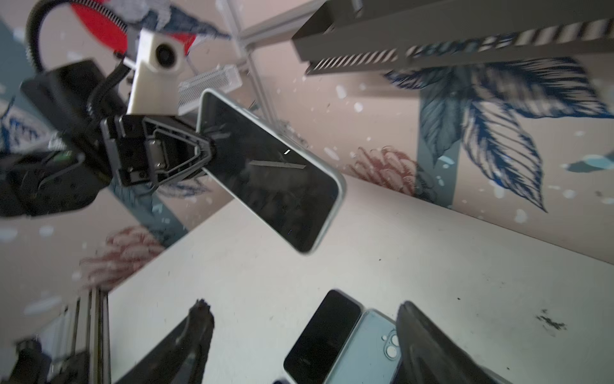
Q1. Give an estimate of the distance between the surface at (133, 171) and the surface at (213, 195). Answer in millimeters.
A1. ~600 millimeters

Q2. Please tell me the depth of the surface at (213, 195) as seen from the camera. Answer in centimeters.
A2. ~79.8 centimeters

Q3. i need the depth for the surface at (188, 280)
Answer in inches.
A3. ~22.7 inches

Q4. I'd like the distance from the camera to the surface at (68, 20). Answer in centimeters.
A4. ~48.2 centimeters

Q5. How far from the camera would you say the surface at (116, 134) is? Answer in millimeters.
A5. ~210 millimeters

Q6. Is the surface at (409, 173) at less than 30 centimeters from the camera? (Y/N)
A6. N

